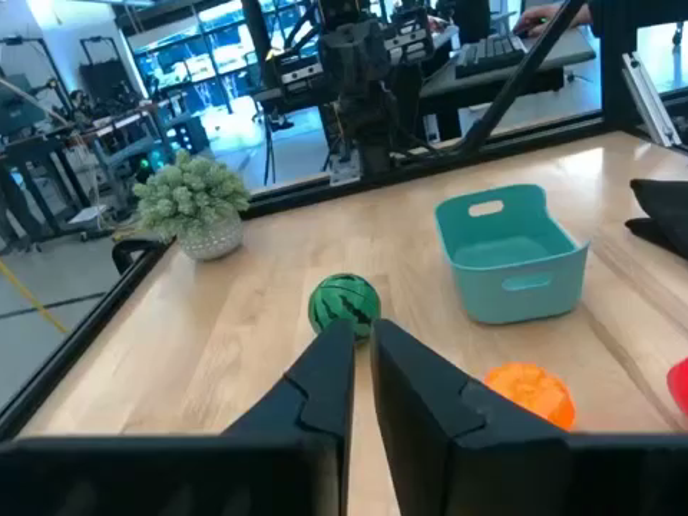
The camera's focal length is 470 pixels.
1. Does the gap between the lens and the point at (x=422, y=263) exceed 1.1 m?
no
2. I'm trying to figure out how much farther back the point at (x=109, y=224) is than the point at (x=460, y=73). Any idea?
3.201 m
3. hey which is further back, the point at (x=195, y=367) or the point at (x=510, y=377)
the point at (x=195, y=367)
